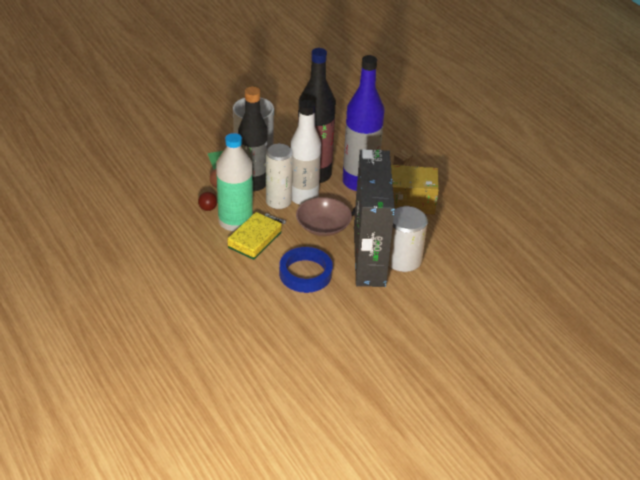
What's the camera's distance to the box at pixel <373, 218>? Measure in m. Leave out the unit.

1.87

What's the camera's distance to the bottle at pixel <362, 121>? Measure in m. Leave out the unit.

2.07

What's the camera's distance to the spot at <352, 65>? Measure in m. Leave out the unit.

2.55

